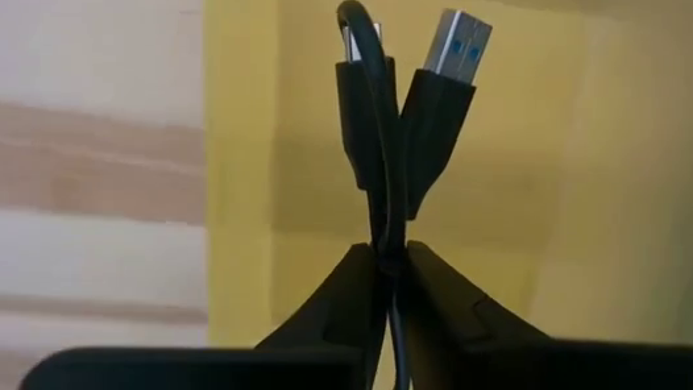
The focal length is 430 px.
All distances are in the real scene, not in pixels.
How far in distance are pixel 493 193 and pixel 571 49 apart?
59 mm

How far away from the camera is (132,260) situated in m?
0.163

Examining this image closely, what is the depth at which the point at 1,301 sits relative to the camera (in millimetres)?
162

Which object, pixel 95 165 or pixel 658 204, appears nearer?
pixel 95 165

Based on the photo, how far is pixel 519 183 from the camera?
16.9 centimetres

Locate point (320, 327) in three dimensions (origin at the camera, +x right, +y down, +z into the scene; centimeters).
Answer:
(-0.4, 2.0, 6.4)

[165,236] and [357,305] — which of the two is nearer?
[357,305]

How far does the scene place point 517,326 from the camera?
2.57 inches

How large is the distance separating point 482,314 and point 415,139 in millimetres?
40

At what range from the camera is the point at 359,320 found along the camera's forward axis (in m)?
0.067

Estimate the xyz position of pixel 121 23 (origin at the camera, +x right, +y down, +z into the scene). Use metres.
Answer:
(-0.074, -0.057, 0.137)

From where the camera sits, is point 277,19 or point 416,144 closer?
point 416,144

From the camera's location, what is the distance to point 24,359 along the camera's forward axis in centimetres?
17.0

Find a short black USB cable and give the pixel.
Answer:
[390,100]

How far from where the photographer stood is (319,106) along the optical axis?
0.152 m

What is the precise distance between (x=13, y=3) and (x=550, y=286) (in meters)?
0.226

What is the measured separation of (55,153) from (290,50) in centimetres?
9.1

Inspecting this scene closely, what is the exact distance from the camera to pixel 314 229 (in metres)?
0.166
